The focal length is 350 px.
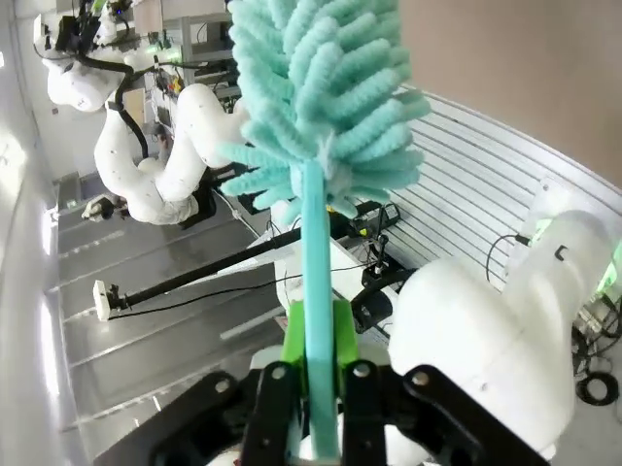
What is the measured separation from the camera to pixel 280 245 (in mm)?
647

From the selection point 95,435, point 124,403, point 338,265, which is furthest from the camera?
point 124,403

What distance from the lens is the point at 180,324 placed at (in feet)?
9.961

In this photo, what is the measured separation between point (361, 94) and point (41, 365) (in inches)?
128.29

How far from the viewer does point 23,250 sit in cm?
272.7

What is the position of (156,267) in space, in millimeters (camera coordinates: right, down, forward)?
(-1683, 297, 3582)

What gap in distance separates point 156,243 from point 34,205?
1.825 metres

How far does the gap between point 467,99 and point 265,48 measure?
0.424m

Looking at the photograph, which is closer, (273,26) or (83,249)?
(273,26)

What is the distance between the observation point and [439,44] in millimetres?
453

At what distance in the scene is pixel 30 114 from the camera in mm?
4055

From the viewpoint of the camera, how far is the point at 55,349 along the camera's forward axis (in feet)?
8.442

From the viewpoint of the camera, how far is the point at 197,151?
85.3cm

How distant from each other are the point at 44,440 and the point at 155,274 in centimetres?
214.6

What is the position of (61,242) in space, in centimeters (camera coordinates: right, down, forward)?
(-320.6, 2.4, 371.9)

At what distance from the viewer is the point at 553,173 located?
1.619 ft

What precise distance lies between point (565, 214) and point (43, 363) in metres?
3.426

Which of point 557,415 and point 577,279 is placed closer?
point 557,415

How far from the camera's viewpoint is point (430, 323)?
331 millimetres

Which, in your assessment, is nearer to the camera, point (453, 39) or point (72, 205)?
point (453, 39)

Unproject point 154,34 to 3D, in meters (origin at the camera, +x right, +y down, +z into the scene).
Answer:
(-1.282, -1.687, 2.320)

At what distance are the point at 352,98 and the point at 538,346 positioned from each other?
0.298 metres

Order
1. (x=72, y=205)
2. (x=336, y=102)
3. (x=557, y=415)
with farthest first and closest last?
1. (x=72, y=205)
2. (x=557, y=415)
3. (x=336, y=102)
